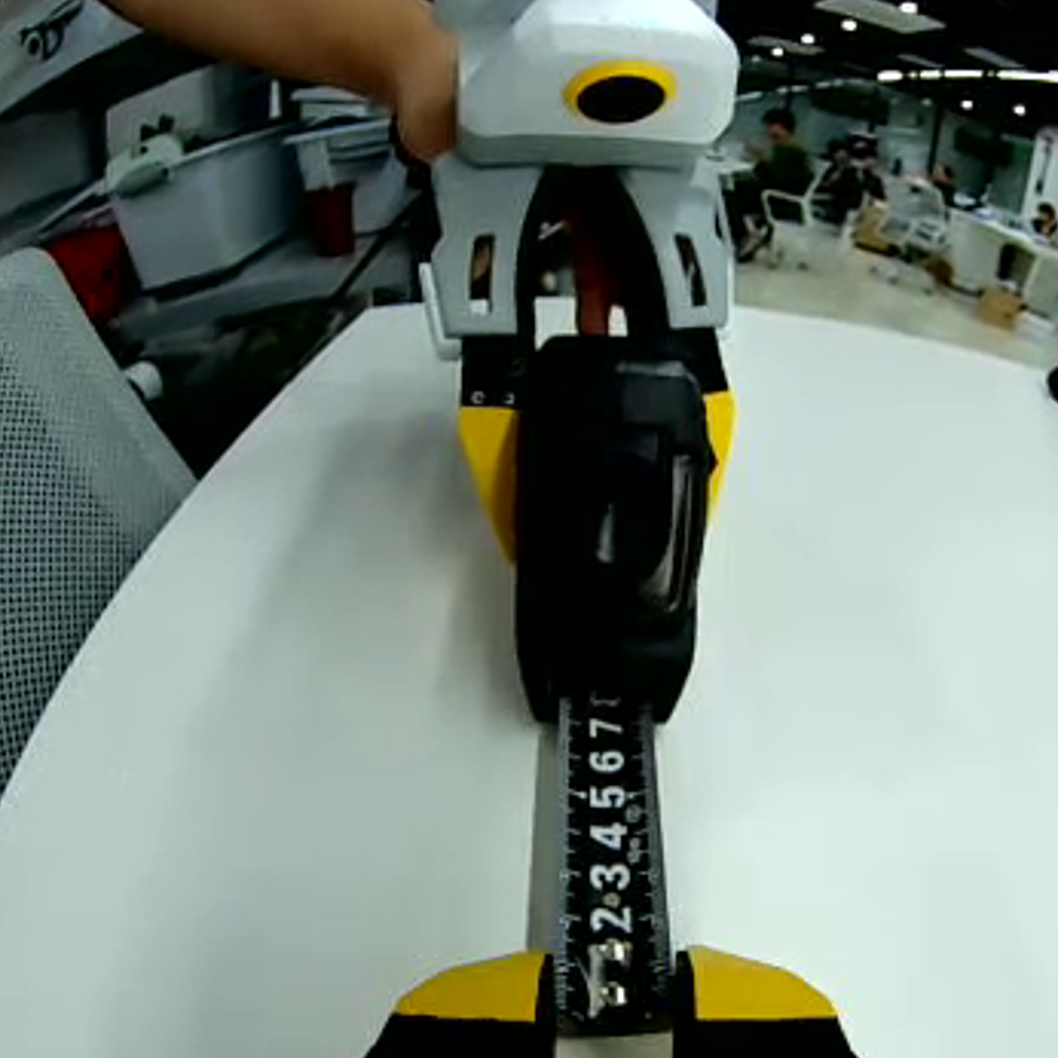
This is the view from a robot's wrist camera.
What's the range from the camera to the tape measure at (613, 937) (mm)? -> Approximately 112 mm.
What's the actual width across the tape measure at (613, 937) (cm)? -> Approximately 2.0 cm.
